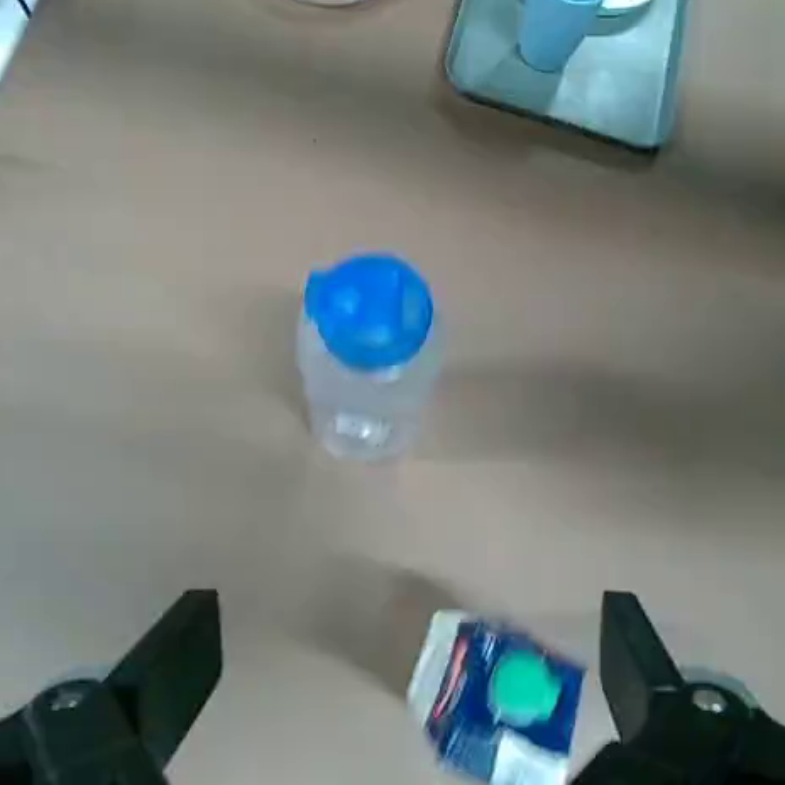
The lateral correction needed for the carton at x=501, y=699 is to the right.
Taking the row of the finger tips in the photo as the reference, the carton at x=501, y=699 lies below it.
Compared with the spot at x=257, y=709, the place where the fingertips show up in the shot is higher.
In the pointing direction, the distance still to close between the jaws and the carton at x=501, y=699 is 17.6 cm.
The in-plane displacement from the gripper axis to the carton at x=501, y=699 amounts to 3.3 cm right and 13.8 cm down.
